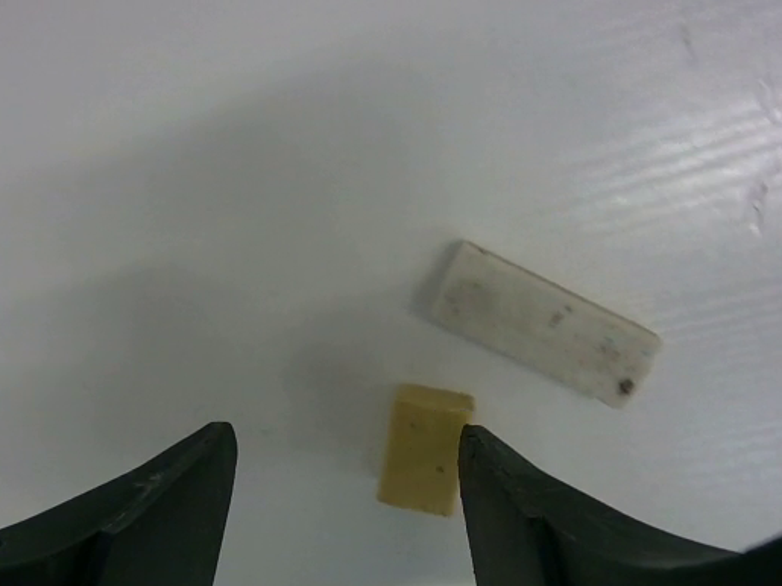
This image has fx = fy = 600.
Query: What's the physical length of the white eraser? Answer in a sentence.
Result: The actual length of the white eraser is close to 5.4 cm.
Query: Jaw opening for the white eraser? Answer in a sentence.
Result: The white eraser measures 2.0 cm across.
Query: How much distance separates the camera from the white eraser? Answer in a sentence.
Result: The white eraser is at a depth of 14.3 cm.
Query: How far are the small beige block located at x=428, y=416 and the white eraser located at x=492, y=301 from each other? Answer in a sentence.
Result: As the crow flies, the small beige block located at x=428, y=416 to the white eraser located at x=492, y=301 is 3.4 cm.
